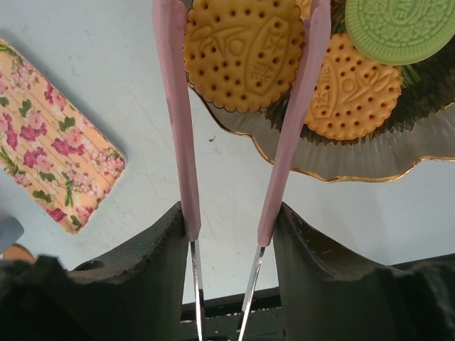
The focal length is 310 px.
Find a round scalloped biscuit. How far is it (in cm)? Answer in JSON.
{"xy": [358, 85], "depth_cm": 13.6}
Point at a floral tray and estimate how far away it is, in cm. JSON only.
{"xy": [27, 127], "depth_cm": 52.7}
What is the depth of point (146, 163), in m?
0.48
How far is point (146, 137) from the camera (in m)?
0.47
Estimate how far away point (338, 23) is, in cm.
13.0
